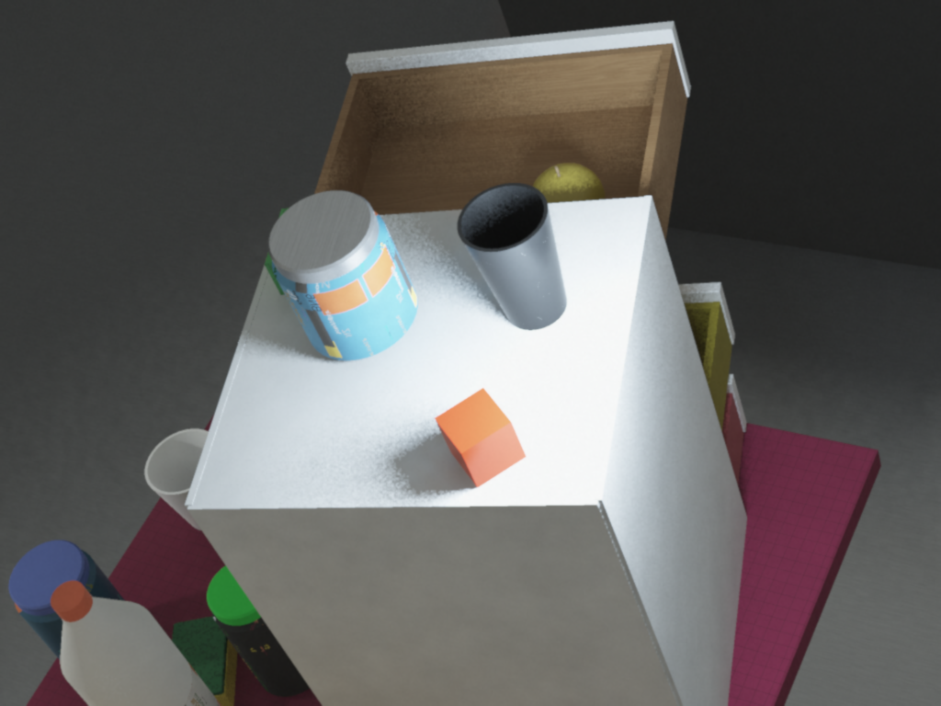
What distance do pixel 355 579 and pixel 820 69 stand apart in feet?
5.17

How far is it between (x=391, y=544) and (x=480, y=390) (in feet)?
0.46

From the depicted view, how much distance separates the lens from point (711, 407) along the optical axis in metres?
1.59

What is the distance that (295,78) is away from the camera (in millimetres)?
3733

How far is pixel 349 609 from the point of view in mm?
1406

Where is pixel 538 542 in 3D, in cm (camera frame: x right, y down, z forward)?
(4.8, 13.4, 128.1)

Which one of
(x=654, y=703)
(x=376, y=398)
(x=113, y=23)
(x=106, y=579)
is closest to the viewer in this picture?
(x=376, y=398)

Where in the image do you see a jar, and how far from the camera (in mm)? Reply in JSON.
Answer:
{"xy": [342, 275], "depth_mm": 1311}

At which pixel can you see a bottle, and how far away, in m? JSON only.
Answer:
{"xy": [121, 654], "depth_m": 1.506}

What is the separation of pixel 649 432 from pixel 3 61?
3.04 m

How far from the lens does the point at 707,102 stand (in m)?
2.86

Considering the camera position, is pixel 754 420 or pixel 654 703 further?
pixel 754 420

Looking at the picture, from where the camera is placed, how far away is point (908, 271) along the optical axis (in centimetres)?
294.8

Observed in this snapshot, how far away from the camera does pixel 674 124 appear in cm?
154.1

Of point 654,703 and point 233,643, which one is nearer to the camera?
point 654,703

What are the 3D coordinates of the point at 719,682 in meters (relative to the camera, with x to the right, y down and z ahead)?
(0.216, 0.285, 1.574)

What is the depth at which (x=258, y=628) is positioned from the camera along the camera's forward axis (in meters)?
1.65

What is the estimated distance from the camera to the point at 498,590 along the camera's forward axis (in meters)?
1.34

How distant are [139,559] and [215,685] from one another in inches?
8.84
